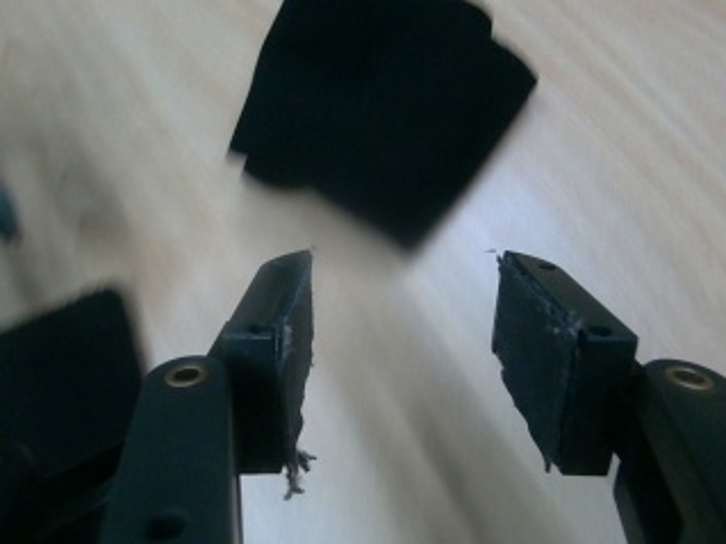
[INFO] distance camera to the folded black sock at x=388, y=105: 7 inches
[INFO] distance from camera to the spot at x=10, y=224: 6 inches
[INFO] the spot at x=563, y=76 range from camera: 8 inches
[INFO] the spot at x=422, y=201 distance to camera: 7 inches
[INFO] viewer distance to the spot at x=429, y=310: 7 inches
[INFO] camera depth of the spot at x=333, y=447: 6 inches
